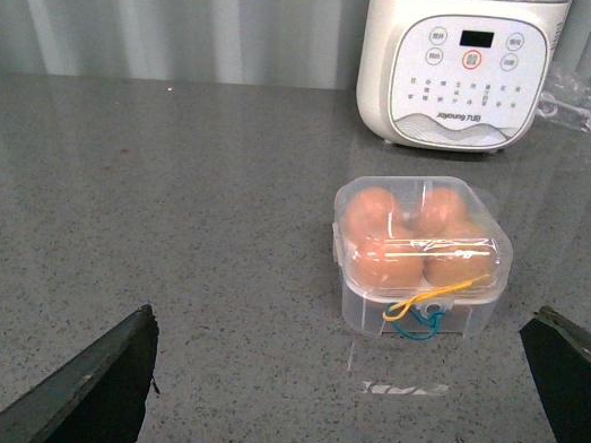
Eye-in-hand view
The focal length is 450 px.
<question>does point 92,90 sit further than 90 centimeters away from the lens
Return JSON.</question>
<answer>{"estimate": false}</answer>
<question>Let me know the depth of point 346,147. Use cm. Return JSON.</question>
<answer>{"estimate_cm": 53.9}</answer>
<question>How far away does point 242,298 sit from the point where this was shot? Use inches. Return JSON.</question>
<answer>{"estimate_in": 12.0}</answer>
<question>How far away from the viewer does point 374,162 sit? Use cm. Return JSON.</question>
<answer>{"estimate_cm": 50.8}</answer>
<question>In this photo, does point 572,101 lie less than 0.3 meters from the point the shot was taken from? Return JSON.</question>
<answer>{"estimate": false}</answer>
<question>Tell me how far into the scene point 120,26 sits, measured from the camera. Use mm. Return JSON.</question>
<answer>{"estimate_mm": 714}</answer>
